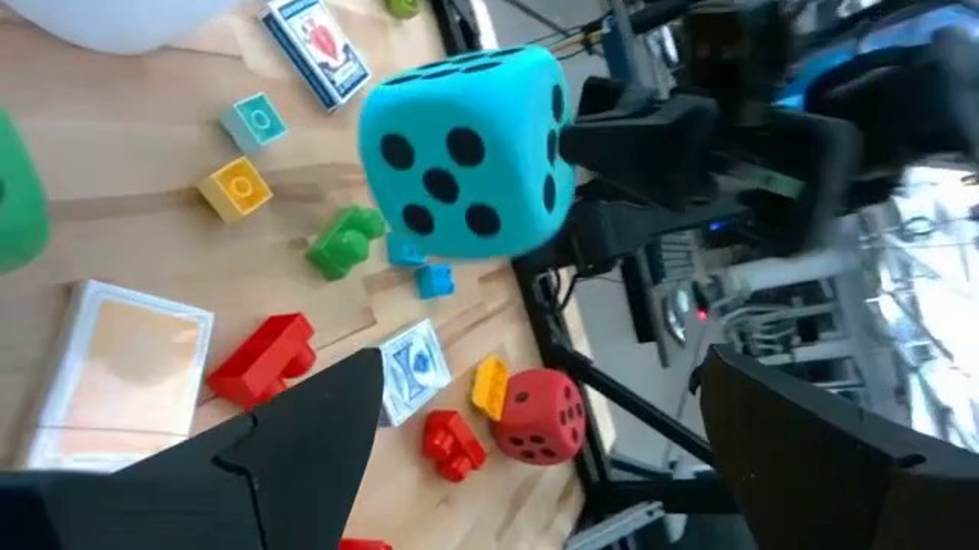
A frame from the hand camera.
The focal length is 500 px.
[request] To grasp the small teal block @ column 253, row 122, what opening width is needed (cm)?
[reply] 3.7 centimeters.
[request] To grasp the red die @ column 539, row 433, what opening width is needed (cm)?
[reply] 9.4 centimeters.
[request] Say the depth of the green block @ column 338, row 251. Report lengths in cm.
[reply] 38.1 centimeters.
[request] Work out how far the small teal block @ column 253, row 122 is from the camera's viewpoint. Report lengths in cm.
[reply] 34.7 centimeters.
